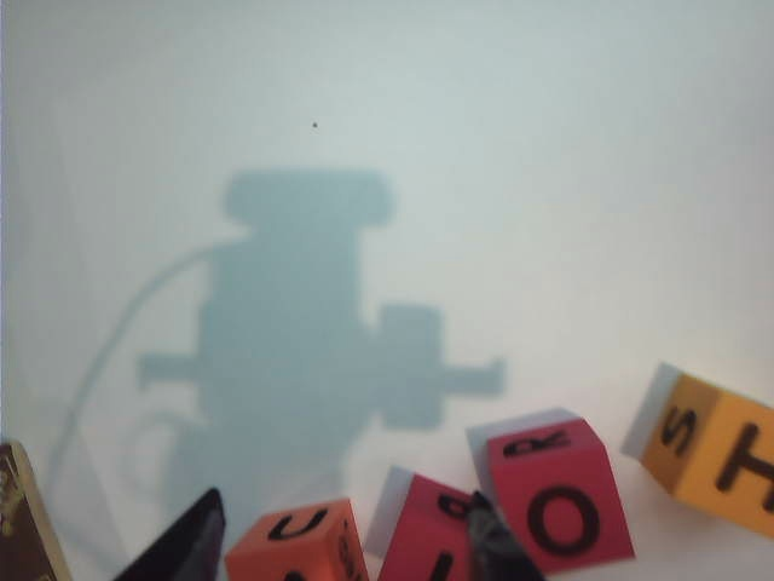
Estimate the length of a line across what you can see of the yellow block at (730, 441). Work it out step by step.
Real span ≈ 4.7 cm
Edge pixels: (703, 509), (747, 399)
Span in the image = sqrt((747 - 703)^2 + (509 - 399)^2) = 118 px
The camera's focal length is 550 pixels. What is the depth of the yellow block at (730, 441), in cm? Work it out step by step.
Distance = focal length * real span / span in the image = 550 * 4.7 / 118 = 21.9 cm
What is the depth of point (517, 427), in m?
0.282
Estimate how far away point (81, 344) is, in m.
0.326
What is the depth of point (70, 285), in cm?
32.7
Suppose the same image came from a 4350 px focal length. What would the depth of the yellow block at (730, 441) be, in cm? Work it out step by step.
Distance = focal length * real span / span in the image = 4350 * 4.7 / 118 = 173.3 cm
